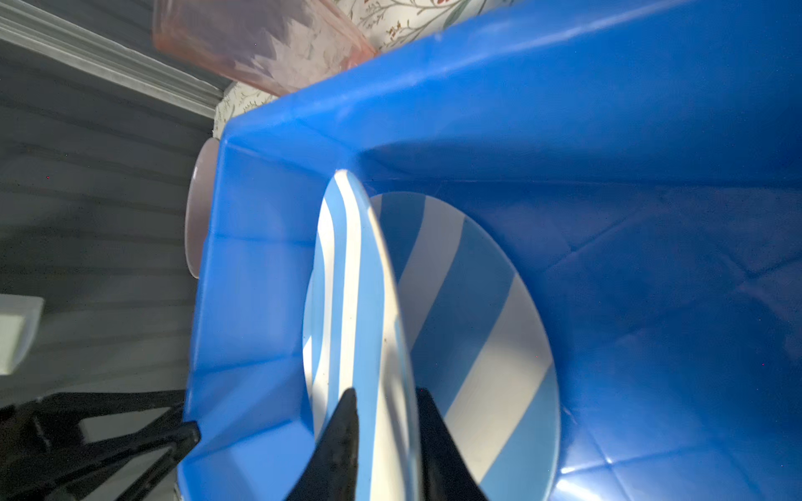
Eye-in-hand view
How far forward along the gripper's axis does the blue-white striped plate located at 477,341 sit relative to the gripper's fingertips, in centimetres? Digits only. 4.7
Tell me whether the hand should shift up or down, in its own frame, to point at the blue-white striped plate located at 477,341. down
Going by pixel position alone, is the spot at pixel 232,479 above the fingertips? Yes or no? no
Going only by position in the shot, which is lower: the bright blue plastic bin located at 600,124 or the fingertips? the fingertips
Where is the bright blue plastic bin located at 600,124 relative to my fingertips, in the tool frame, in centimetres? 6.3 to the right, 8.0 up and 2.4 forward
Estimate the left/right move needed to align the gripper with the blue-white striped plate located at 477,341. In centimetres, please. 4.9 to the right
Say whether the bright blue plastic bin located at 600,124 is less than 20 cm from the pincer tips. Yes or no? yes
